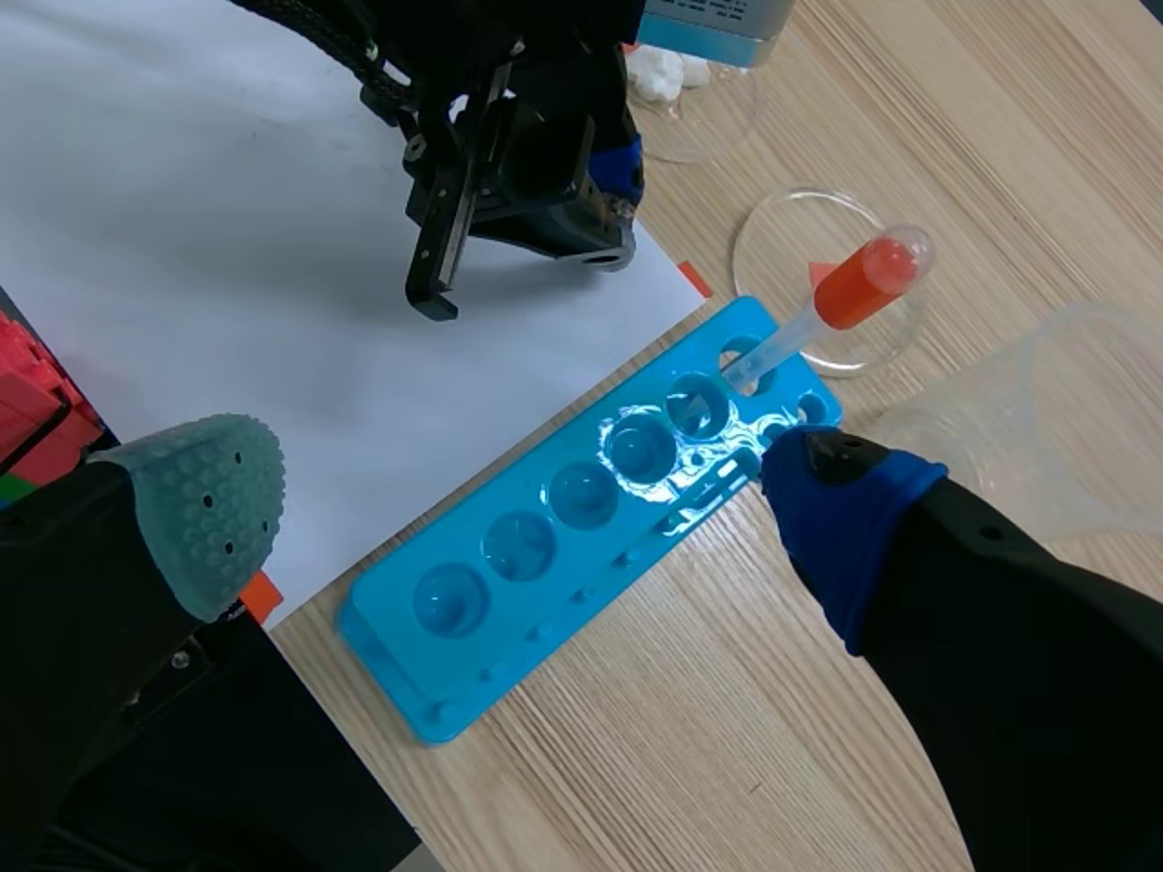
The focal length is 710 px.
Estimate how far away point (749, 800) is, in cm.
25.7
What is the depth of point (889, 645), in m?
0.096
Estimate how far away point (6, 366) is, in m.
0.205
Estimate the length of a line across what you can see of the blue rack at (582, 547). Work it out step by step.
Physical size ≈ 5.8 cm
Edges: (532, 449), (635, 580)
Size in the image = √((635 - 532)² + (580 - 449)²) = 167 px
